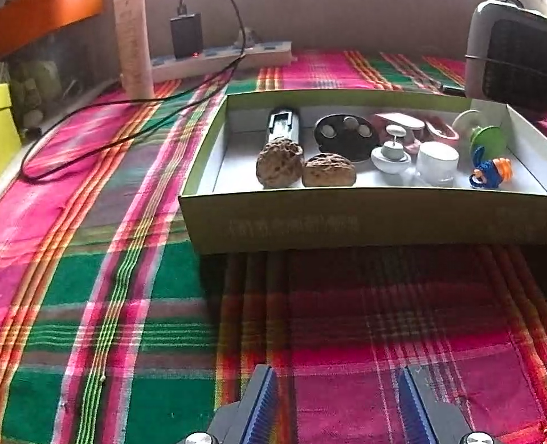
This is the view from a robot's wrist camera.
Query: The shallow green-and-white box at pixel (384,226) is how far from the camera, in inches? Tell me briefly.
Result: I'd say 6.3 inches.
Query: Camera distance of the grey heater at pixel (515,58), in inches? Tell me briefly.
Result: Around 10.9 inches.
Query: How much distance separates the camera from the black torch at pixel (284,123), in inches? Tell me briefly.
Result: That's 9.6 inches.
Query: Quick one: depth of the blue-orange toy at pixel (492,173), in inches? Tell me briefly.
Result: Looks like 7.7 inches.
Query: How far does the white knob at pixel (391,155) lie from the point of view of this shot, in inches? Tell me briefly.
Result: Estimated at 8.3 inches.
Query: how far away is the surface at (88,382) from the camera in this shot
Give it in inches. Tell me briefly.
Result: It's roughly 5.0 inches from the lens.
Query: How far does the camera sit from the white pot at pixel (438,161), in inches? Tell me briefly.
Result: The white pot at pixel (438,161) sits about 7.9 inches away.
